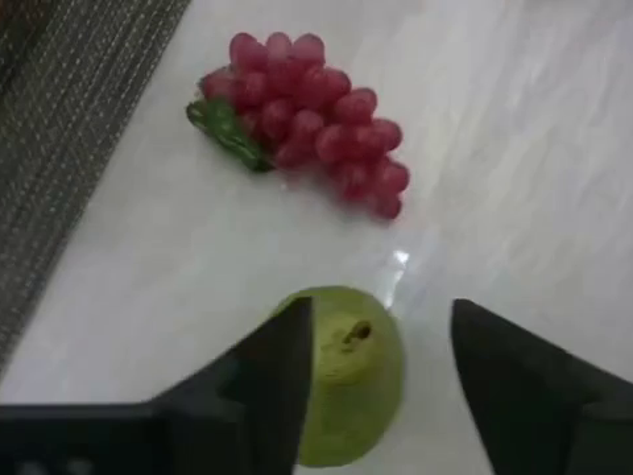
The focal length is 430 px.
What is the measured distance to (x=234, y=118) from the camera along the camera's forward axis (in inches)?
8.98

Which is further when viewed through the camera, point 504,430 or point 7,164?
point 7,164

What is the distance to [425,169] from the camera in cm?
25.5

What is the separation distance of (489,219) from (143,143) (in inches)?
8.41

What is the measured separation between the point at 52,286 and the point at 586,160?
1.071 feet

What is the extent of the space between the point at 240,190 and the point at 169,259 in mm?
57

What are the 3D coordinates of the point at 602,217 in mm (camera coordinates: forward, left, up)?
(245, -172, 12)

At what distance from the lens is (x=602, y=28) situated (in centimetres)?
26.4

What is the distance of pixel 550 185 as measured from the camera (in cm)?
24.9

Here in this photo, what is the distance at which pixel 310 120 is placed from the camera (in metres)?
0.21

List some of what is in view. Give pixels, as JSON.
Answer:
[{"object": "green pear", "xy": [344, 372]}]

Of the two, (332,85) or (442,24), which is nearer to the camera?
(332,85)

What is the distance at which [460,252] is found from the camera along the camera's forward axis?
0.807 ft

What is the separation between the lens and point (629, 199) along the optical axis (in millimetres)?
246

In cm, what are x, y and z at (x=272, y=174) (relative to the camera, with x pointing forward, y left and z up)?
(25.8, 2.6, 3.7)

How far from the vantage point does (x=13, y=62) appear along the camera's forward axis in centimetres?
27.6

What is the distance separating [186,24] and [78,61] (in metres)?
0.07
